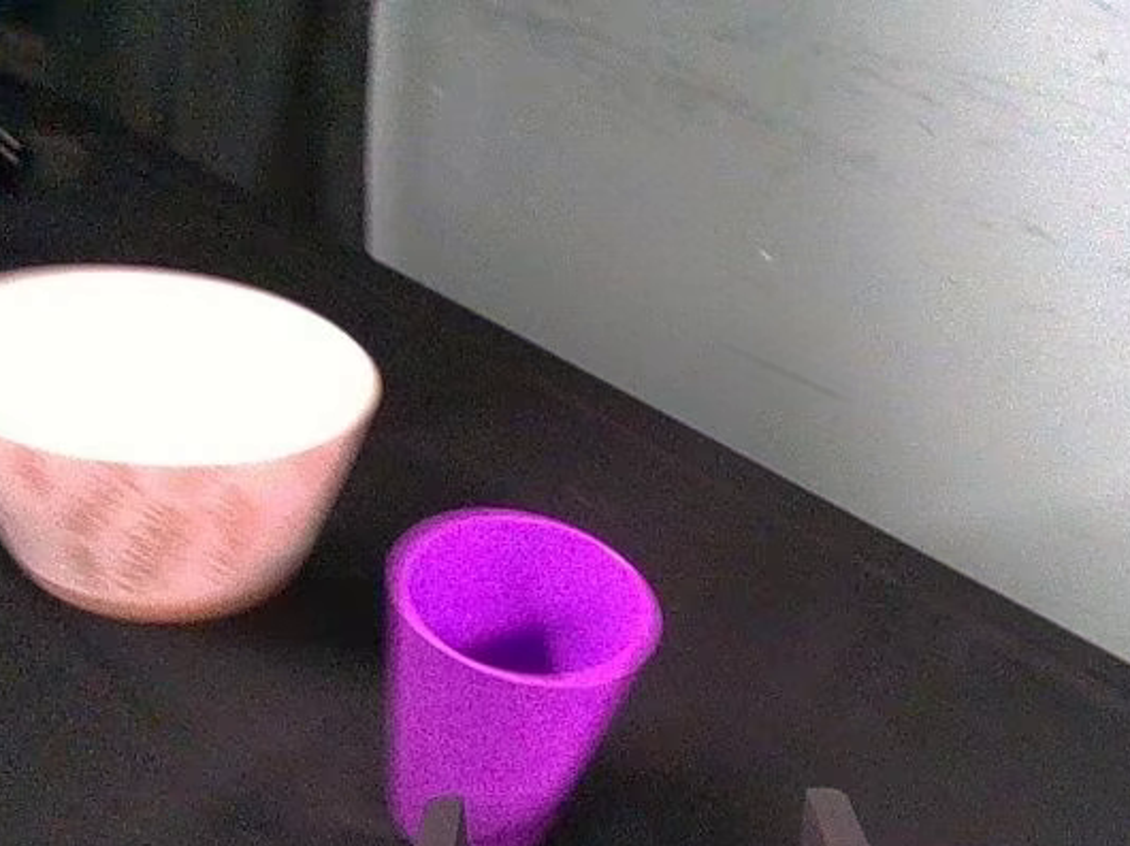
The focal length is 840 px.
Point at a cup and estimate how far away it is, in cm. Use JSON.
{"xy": [523, 627], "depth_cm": 24.4}
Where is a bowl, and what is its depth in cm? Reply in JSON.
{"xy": [148, 427], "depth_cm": 32.9}
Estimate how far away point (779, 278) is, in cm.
74.7
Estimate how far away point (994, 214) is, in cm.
63.6
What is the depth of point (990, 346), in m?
0.669
